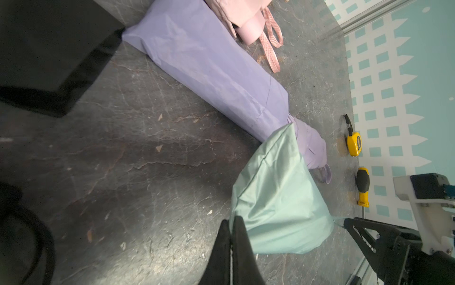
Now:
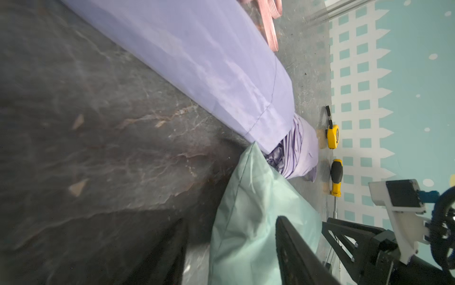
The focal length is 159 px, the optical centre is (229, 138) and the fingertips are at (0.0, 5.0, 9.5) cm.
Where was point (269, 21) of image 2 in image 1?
[269, 51]
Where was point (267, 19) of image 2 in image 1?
[268, 50]
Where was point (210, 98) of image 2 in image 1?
[224, 105]
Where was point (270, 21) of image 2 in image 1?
[271, 50]
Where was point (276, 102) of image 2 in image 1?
[270, 106]
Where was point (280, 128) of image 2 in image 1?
[276, 125]
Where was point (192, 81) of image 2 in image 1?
[213, 96]
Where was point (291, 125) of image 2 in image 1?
[285, 123]
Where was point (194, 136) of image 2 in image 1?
[215, 130]
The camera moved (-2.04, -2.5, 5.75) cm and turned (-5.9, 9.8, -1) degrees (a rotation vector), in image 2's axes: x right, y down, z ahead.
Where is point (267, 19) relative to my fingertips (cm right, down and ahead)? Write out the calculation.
Same point in image 1: (268, 50)
Lens distortion: small
With the camera's turn undone = (268, 50) rotated by (5.9, -9.8, 1) degrees = (243, 31)
Parallax in x = 243 - 267 = -24 px
Pixels from centre = 243 - 229 = 14 px
Depth = (focal length · move right - pixels from centre · move ahead) / parallax = (159 · (-2.04) - 14 · 5.75) / (-24) = (-324.36 - 80.5) / (-24) = -404.86 / (-24) = 16.9 cm
Right of the camera ≈ 4.0 cm
Down from the camera ≈ -11.8 cm
From the fingertips = (right, down, depth) - fingertips = (4.0, -11.8, 16.9) - (0.0, 5.0, 9.5) = (4.0, -16.8, 7.4) cm
If I closed now, would that point be between the fingertips? no
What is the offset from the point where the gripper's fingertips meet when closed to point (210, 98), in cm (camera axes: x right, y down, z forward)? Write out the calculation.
Same point in image 1: (224, 105)
Lens distortion: small, but non-square pixels can throw off triangulation
Estimated depth ≈ 9.3 cm
Right of the camera = (x - centre x) · depth / focal length = (210 - 229) · 9.3 / 159 = -1.1 cm
Down from the camera = (y - centre y) · depth / focal length = (98 - 138) · 9.3 / 159 = -2.3 cm
From the fingertips = (right, down, depth) - fingertips = (-1.1, -2.3, 9.3) - (0.0, 5.0, 9.5) = (-1.1, -7.3, -0.2) cm
If I closed now, would that point be between the fingertips? no
